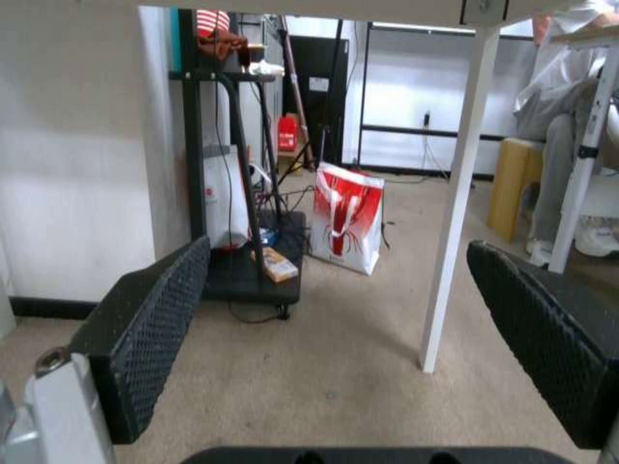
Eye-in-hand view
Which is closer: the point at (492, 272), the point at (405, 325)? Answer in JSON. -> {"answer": "point at (492, 272)"}
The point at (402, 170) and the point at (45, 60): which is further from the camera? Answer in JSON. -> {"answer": "point at (402, 170)"}
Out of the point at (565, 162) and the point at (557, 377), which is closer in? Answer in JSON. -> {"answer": "point at (557, 377)"}
